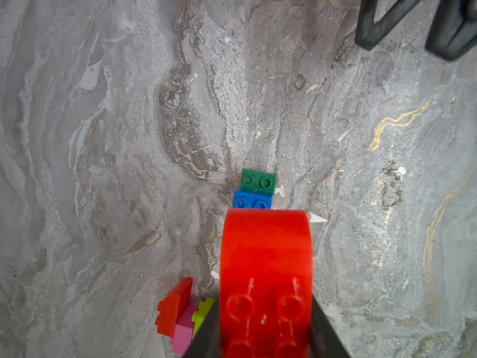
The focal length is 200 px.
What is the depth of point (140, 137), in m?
0.228
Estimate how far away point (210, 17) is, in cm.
20.6
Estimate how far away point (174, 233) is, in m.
0.235
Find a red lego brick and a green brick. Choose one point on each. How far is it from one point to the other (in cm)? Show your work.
Red lego brick: pixel (266, 282), depth ≈ 6.9 cm
Green brick: pixel (258, 182), depth ≈ 18.4 cm
Offset across the image ≈ 3.3 cm
Depth offset = 18.4 − 6.9 = 11.5 cm
Distance = √(offset across the image² + depth offset²) = √(3.3² + 11.5²) = 12.0 cm
